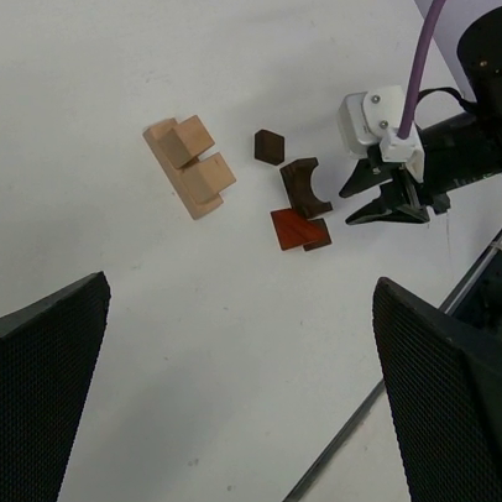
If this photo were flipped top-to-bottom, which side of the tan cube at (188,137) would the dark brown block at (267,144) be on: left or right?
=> right
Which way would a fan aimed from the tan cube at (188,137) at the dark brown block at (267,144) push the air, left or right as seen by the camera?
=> right
